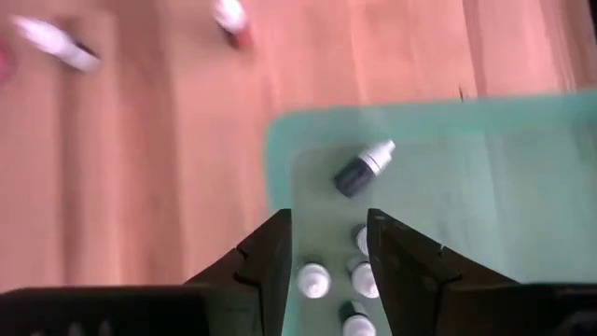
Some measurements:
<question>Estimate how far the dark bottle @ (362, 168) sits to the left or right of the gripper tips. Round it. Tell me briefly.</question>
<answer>Just about 3 centimeters to the right.</answer>
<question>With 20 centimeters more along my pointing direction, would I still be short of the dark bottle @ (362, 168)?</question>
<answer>no</answer>
